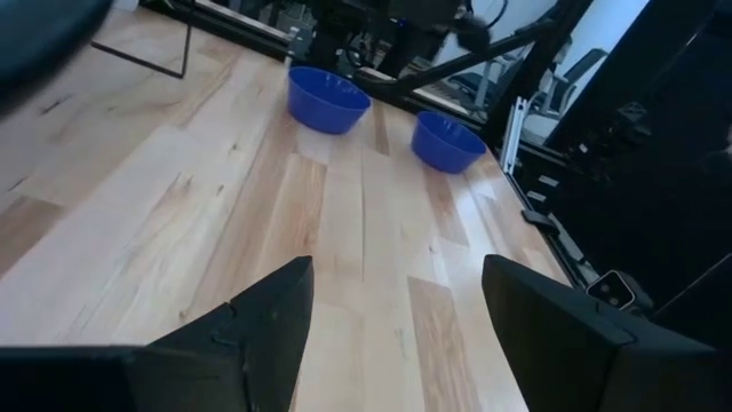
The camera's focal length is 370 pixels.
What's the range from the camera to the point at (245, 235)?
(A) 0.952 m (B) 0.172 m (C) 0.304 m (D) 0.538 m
C
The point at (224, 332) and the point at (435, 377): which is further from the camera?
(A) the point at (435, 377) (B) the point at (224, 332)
A
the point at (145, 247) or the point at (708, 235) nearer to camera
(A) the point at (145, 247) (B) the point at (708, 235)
A
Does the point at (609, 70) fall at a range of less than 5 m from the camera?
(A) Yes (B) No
A
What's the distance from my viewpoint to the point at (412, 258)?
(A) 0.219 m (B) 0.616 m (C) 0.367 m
C
